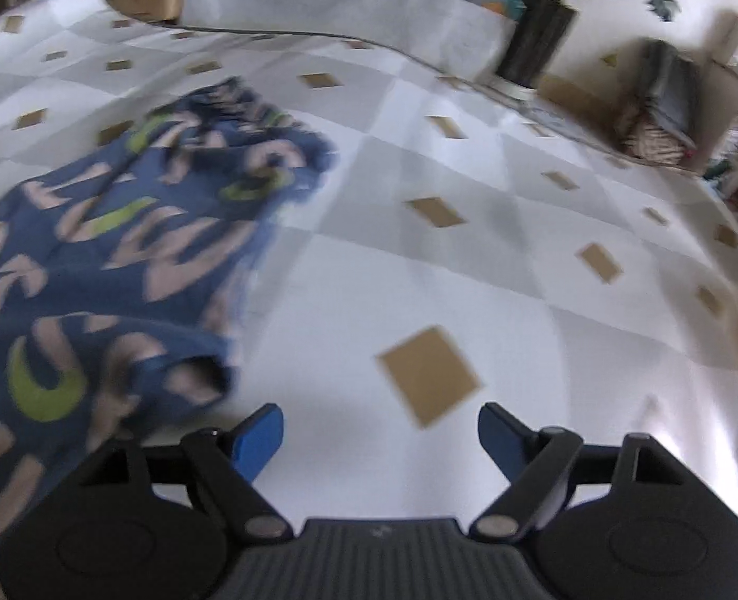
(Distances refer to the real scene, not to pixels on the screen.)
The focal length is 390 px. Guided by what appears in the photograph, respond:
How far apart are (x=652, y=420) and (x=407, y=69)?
571 mm

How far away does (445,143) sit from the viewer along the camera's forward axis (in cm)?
43.0

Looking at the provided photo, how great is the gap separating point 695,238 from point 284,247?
609 mm

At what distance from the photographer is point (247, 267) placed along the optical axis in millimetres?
206

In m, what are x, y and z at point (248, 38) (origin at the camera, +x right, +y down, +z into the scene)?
(-0.215, -0.462, 0.554)

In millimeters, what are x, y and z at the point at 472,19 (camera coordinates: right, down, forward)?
(347, -982, 1068)

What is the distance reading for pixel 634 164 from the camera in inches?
23.95

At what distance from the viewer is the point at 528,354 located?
0.713 feet

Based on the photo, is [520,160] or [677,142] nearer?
[520,160]

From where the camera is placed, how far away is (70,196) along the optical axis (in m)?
0.213

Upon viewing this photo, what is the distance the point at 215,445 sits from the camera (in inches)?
3.32

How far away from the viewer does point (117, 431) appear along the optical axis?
139mm

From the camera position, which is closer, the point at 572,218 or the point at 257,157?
the point at 257,157

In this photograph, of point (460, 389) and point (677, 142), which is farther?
point (677, 142)

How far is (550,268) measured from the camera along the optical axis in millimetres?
310

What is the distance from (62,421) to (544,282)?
329 mm

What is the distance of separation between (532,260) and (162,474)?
0.310 meters

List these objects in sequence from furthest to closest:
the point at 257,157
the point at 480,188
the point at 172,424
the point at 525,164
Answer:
the point at 525,164, the point at 480,188, the point at 257,157, the point at 172,424

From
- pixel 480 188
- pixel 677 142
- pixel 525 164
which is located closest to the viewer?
pixel 480 188

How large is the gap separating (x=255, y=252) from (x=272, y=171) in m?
0.089

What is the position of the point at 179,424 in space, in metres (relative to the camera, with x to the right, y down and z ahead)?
(-0.083, 0.053, 0.151)

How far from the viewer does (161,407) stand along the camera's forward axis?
0.148 m

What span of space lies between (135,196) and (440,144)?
1.077 feet
